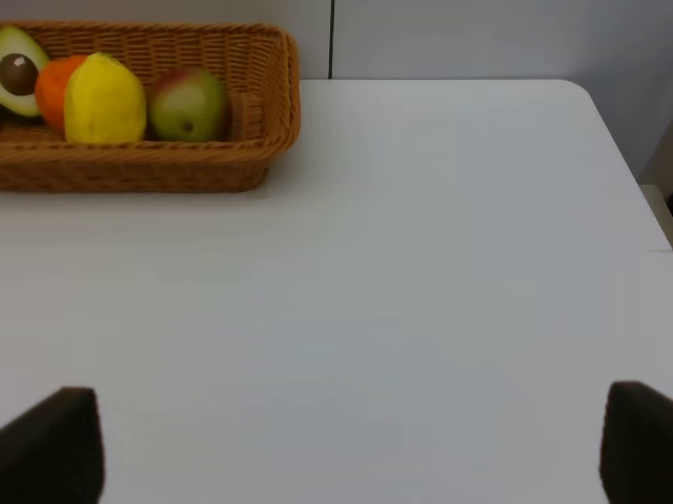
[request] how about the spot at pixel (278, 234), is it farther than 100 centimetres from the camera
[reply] nope
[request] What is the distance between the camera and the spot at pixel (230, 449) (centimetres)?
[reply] 39.3 centimetres
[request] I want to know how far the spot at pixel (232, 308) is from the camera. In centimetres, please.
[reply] 46.7 centimetres
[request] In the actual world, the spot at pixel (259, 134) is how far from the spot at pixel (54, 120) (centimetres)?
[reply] 17.9 centimetres
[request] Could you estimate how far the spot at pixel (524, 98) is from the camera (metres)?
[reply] 0.670 metres
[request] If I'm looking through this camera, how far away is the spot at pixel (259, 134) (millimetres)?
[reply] 610 millimetres
